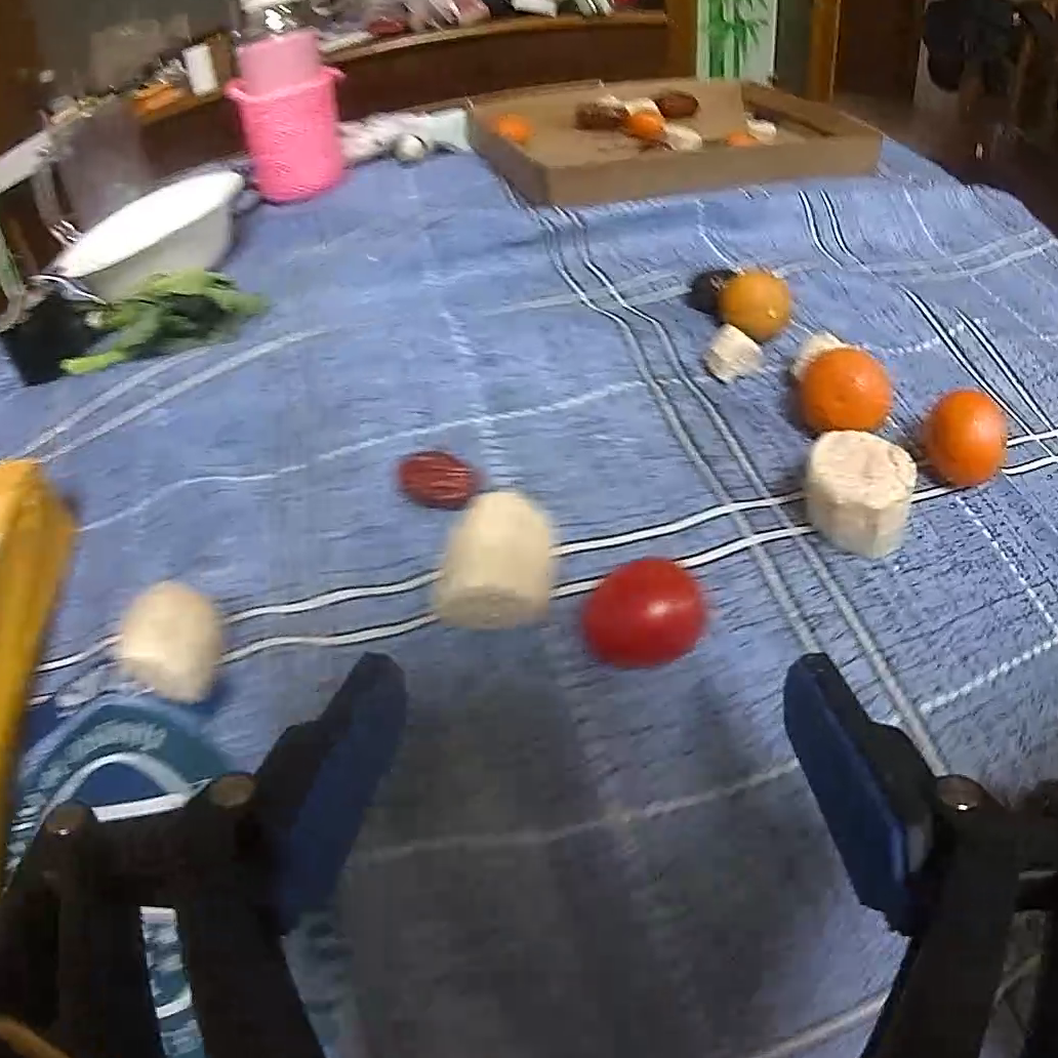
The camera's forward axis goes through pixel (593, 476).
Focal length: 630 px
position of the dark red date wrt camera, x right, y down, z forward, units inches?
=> (-2.0, -0.2, 8.1)
